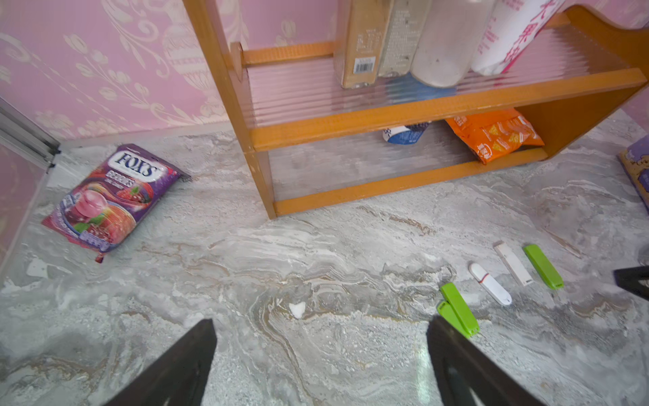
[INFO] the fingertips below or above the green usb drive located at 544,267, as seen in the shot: Below.
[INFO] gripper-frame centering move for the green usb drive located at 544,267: 31.1 cm right / 13.4 cm down.
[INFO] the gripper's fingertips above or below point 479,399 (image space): Above.
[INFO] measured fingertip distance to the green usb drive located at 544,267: 38.4 cm.
